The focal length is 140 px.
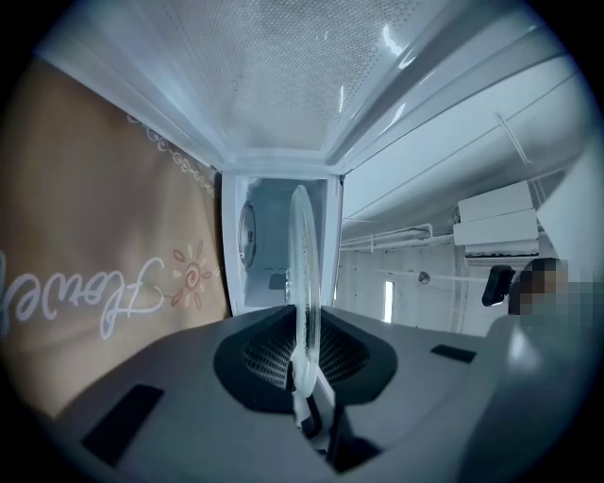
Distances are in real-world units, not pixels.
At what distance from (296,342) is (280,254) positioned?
0.45m

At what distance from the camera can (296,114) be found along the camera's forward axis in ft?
0.35

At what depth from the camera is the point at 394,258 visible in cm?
332.5

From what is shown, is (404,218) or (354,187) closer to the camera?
(354,187)

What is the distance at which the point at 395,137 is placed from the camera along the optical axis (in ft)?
0.35

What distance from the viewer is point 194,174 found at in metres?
0.17

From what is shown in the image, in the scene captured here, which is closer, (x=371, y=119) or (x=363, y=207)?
(x=371, y=119)

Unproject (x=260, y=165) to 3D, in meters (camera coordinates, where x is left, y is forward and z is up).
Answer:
(0.071, 0.214, 0.123)

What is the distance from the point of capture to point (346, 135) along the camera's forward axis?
0.14 meters

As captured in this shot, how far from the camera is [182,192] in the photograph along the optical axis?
0.15m

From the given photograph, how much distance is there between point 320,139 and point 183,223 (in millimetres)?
211

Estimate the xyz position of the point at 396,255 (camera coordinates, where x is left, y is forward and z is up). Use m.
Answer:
(-2.377, 3.239, -0.392)

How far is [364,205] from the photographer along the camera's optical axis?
2.08m

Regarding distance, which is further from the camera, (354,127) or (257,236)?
(257,236)

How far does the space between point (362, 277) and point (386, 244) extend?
2.25 meters

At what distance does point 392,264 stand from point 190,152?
416.1cm

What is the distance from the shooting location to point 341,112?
0.10 metres
